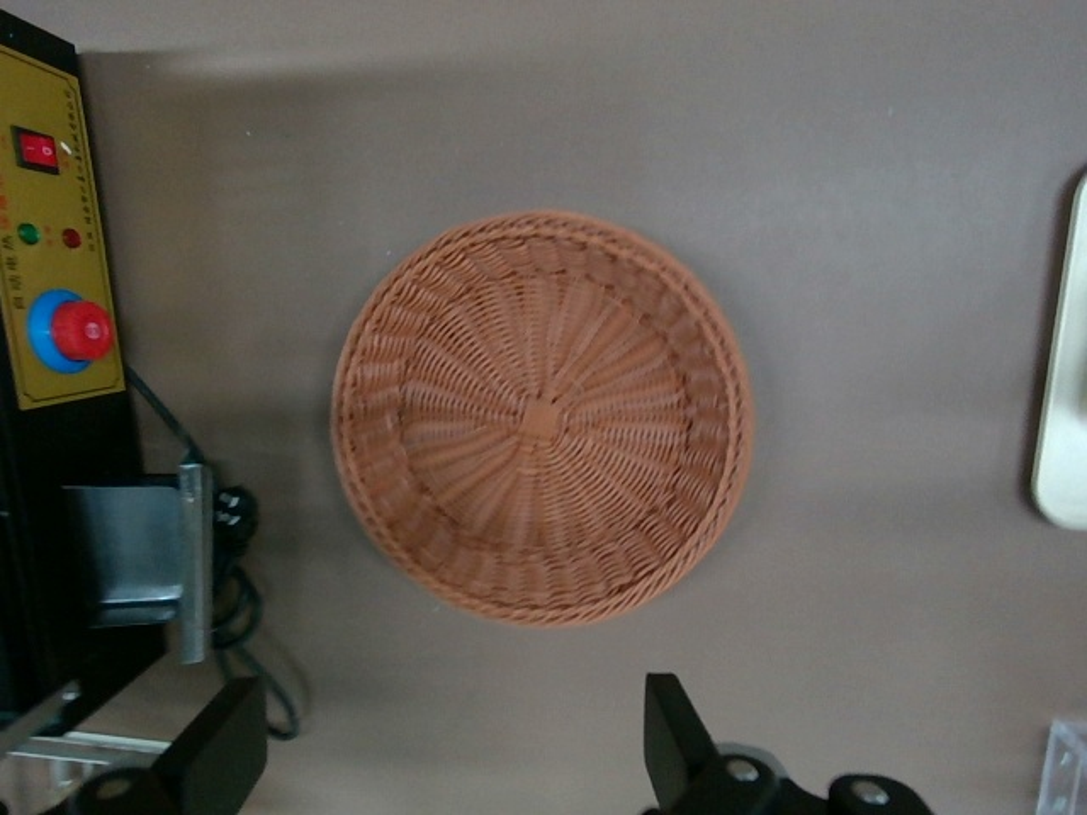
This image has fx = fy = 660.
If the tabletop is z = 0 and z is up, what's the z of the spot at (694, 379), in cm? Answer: The spot at (694, 379) is 2.9 centimeters above the tabletop.
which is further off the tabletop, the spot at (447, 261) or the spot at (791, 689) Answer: The one that's higher is the spot at (447, 261).
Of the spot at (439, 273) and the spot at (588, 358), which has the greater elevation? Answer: Of the spot at (439, 273) and the spot at (588, 358), the spot at (439, 273) is higher.
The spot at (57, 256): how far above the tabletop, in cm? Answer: The spot at (57, 256) is 6.3 centimeters above the tabletop.
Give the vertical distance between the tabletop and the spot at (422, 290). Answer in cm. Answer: Measured up from the tabletop, the spot at (422, 290) is at 4.2 centimeters.
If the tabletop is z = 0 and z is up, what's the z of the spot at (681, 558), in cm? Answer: Measured up from the tabletop, the spot at (681, 558) is at 5.9 centimeters.
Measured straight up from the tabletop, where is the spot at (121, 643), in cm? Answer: Measured up from the tabletop, the spot at (121, 643) is at 5.9 centimeters.
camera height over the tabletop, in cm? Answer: The camera is 50.1 centimeters above the tabletop.
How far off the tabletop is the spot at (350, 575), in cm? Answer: The spot at (350, 575) is 0.0 centimeters above the tabletop.
